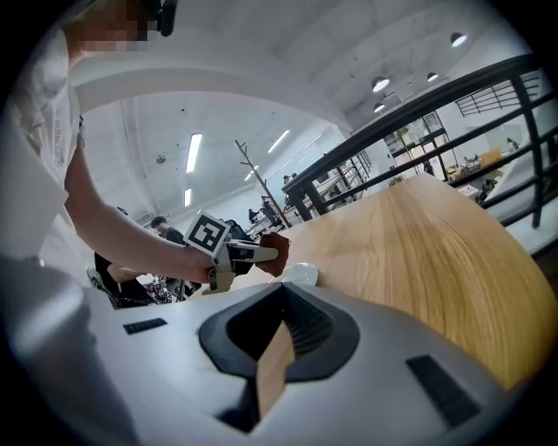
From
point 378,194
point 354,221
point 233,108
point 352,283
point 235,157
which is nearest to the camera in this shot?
point 352,283

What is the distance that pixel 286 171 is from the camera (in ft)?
16.115

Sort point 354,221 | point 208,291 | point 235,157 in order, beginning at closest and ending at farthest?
point 208,291, point 354,221, point 235,157

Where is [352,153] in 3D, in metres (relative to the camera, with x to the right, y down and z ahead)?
(0.335, -0.309, 0.536)

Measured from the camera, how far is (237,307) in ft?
0.197

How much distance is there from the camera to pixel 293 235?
66.0 cm

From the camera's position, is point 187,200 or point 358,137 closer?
point 358,137

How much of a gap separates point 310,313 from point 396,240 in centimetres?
24.8

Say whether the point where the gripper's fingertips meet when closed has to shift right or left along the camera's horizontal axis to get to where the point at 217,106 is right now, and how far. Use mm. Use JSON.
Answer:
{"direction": "left", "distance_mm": 1357}

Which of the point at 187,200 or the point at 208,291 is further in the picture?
the point at 187,200

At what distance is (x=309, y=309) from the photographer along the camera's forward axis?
2.73 inches

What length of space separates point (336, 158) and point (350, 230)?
1.320 ft

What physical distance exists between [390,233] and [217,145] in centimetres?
412.0

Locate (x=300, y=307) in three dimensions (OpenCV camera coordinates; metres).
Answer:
(0.013, 0.058, 0.077)

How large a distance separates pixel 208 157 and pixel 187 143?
0.896 meters

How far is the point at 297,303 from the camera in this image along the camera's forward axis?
8.0 centimetres

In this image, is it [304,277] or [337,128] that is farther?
[337,128]

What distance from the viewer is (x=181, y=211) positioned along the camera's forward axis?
4009mm

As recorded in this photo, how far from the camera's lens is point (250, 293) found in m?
0.080

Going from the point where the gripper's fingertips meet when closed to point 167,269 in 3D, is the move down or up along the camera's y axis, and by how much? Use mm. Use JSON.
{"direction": "down", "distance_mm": 39}

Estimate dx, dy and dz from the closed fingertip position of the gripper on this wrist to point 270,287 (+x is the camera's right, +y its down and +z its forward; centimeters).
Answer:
(-0.1, -0.2, -1.5)

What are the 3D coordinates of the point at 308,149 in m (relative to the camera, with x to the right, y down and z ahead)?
(0.992, -2.593, 4.469)

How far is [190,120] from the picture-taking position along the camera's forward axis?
2.005 meters

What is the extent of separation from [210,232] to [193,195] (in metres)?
5.173

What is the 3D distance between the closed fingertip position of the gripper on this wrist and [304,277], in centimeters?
19.3

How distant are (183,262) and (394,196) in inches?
23.56

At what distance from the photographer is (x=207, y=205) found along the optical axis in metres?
4.455
